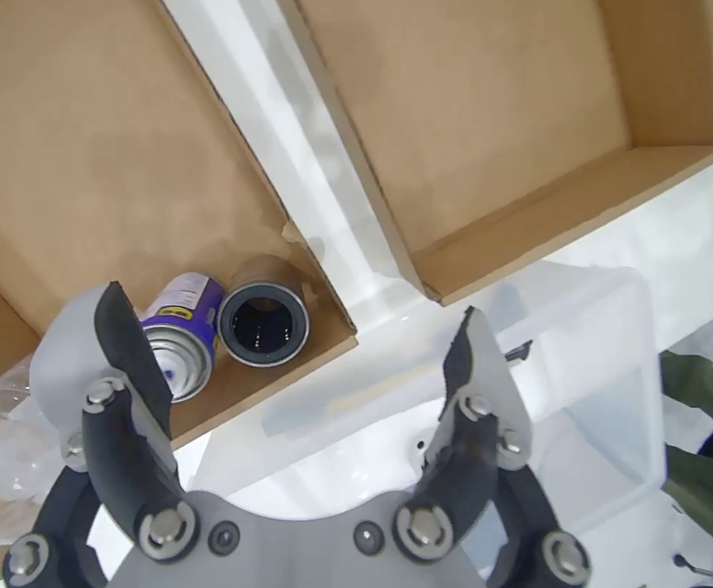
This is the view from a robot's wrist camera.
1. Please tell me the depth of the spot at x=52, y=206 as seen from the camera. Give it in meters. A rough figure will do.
0.19
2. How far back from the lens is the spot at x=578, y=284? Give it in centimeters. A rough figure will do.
20
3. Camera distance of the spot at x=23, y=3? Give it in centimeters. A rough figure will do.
16
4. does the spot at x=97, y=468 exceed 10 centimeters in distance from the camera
no
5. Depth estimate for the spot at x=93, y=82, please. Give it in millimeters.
180
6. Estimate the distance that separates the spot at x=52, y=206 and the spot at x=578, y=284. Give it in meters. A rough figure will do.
0.32
